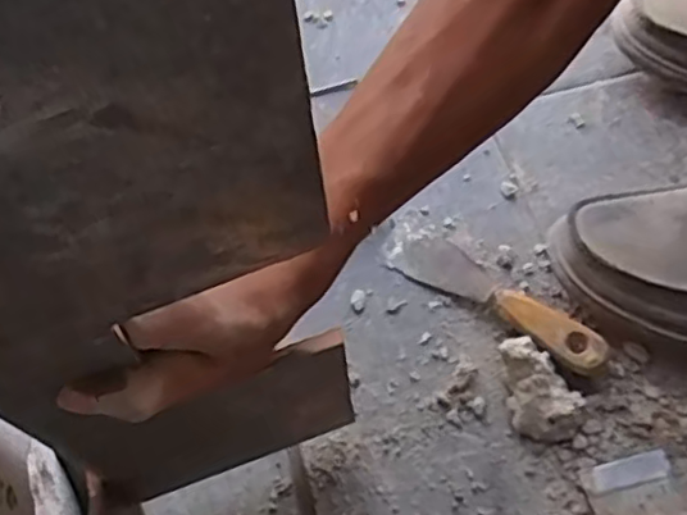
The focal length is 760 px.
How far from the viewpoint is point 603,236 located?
491mm

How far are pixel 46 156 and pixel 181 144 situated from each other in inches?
1.30

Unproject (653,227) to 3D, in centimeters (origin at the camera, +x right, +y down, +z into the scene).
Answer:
(19.4, -1.9, 48.7)

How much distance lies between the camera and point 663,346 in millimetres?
497

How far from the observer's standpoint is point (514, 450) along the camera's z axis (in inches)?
18.68

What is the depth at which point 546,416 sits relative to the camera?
466mm

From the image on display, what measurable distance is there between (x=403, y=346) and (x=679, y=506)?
18.7 cm

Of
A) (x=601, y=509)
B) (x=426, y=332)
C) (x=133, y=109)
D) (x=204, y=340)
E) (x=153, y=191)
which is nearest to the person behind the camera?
(x=133, y=109)

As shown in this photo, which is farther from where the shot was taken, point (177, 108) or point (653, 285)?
point (653, 285)

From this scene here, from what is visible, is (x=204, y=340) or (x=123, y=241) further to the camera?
(x=204, y=340)

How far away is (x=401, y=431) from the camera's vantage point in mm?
482

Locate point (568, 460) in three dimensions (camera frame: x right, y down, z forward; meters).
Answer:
(0.136, 0.123, 0.466)

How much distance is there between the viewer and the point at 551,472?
467 mm

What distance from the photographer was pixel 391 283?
1.726 feet

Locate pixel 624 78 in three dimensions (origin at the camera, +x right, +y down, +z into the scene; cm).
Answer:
(21.5, -13.7, 59.3)

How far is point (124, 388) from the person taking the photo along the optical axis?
0.280m

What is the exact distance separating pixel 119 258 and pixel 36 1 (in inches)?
3.78

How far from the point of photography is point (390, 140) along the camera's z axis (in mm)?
339

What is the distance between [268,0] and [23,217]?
0.086 meters

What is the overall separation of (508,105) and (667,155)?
25.9 cm

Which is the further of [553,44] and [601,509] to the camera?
[601,509]

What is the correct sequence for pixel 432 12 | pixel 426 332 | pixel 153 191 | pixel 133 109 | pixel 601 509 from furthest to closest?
pixel 426 332 > pixel 601 509 > pixel 432 12 > pixel 153 191 > pixel 133 109

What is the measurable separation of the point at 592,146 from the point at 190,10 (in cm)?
47.1
